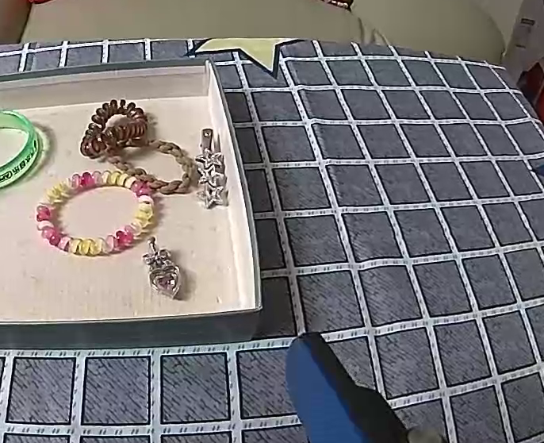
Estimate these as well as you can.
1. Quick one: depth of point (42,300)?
I'd estimate 24.6 cm.
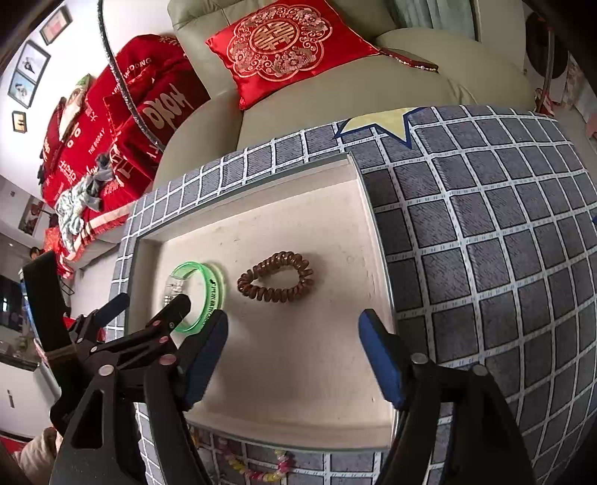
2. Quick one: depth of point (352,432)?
I'd estimate 12.0 cm.
